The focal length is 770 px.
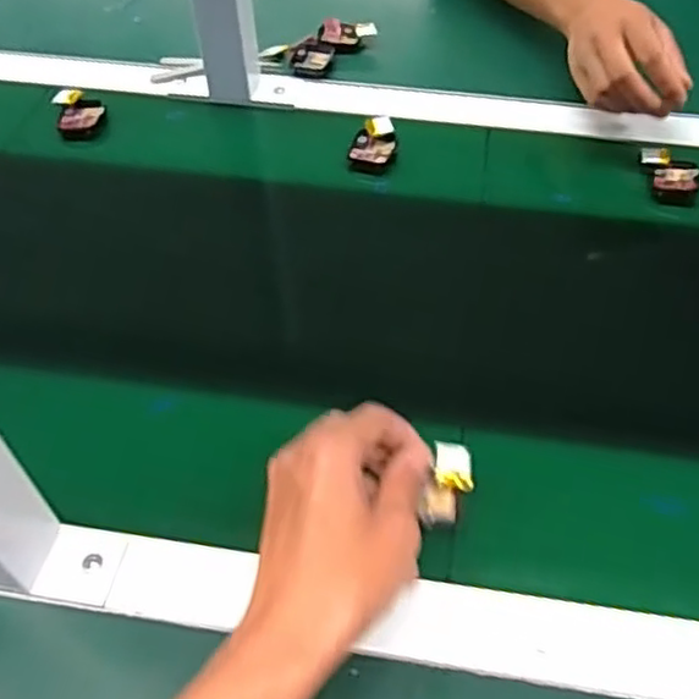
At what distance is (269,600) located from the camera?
338 mm

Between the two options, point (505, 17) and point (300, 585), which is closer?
point (300, 585)

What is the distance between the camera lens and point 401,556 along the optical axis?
359 millimetres

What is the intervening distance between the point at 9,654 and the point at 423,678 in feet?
0.677

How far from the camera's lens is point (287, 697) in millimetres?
316

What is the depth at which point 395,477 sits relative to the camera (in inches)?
15.56

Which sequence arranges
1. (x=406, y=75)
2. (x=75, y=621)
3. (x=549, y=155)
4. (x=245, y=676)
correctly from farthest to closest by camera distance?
1. (x=406, y=75)
2. (x=549, y=155)
3. (x=75, y=621)
4. (x=245, y=676)

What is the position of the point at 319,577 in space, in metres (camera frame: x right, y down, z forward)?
(-0.012, 0.095, 0.339)

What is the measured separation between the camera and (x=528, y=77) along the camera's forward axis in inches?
32.09

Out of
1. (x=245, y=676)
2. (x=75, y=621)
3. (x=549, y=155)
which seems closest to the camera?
(x=245, y=676)

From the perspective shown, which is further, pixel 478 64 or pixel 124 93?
pixel 478 64

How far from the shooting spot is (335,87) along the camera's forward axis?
69.2 cm

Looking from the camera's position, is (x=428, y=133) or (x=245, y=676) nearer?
(x=245, y=676)

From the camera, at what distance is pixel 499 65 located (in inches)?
32.51

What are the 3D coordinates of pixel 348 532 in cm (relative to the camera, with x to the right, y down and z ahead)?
(0.0, 7.9, 35.0)

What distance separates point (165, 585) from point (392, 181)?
13.54 inches

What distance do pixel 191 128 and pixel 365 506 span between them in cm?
46.9

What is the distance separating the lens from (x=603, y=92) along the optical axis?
597 mm

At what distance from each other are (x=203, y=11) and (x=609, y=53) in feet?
1.084

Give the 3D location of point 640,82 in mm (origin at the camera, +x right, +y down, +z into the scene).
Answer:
(229, -210, 578)

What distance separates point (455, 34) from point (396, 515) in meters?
0.658

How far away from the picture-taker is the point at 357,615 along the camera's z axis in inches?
13.20

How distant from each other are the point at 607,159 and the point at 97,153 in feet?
1.465
